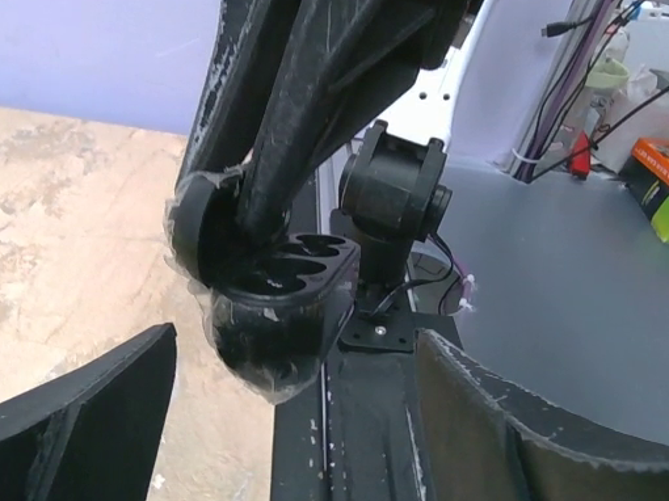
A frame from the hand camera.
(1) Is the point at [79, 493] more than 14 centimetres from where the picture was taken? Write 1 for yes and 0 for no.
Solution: 0
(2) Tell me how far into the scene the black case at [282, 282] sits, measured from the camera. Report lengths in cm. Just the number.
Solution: 10.6
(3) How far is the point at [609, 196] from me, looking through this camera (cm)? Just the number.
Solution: 75.7
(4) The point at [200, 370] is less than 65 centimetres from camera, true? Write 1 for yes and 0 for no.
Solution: 1
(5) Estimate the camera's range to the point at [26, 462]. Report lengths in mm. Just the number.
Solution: 70
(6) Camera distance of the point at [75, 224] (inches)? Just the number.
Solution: 19.1
